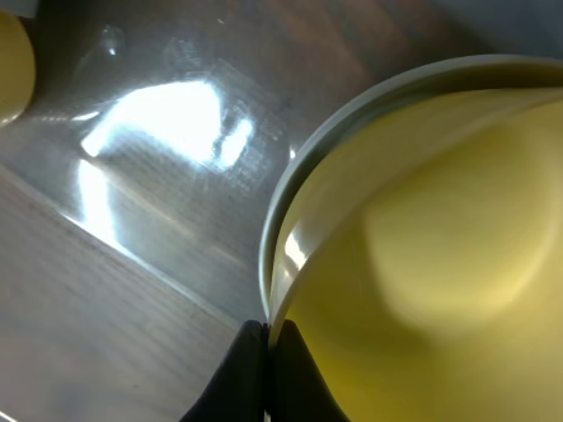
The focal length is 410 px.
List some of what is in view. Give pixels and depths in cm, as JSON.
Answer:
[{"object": "container floor", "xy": [154, 141], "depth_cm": 17.3}, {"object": "yellow bowl", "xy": [472, 230], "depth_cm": 16.0}]

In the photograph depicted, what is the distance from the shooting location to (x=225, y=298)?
198 mm

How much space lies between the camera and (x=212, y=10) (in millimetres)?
153

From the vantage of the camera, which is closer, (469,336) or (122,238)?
(469,336)

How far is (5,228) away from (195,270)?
96mm

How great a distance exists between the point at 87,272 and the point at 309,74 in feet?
0.462

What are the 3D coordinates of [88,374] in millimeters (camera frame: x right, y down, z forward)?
(-106, 89, 222)

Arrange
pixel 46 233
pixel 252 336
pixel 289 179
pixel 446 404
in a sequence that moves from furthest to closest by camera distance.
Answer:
pixel 46 233 → pixel 289 179 → pixel 446 404 → pixel 252 336

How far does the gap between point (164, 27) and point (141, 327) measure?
0.468 feet

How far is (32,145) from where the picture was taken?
17.8 cm

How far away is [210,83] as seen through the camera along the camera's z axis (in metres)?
0.163

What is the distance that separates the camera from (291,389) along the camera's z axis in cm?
6.3

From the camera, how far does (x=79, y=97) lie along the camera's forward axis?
0.169m

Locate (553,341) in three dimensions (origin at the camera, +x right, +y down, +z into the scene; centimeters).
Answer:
(9.3, 4.5, 14.5)

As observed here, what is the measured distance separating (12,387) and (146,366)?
0.087 m

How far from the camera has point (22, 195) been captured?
187 millimetres

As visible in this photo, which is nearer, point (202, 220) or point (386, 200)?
point (386, 200)

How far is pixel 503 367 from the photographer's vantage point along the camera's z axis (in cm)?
14.9
